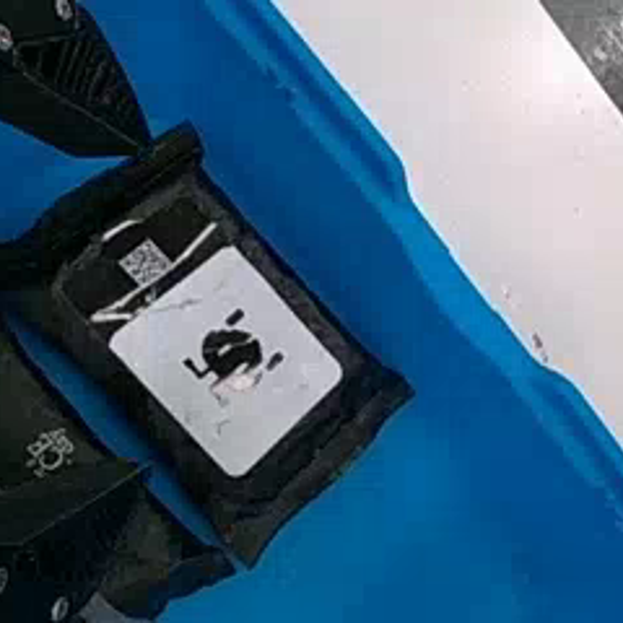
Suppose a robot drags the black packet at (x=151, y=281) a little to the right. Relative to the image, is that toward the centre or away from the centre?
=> toward the centre
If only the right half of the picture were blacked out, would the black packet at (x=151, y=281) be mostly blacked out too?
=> no
